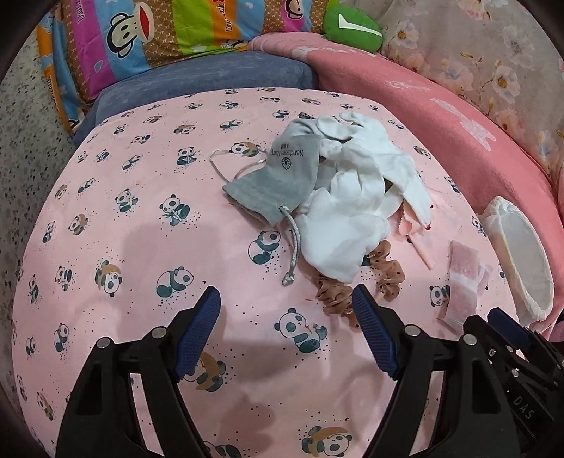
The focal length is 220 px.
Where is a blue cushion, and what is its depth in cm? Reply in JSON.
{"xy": [247, 69], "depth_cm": 50.9}
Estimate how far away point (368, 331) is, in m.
0.089
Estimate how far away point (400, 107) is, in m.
0.419
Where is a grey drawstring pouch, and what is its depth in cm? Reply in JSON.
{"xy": [286, 178], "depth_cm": 19.1}
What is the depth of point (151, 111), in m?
0.304
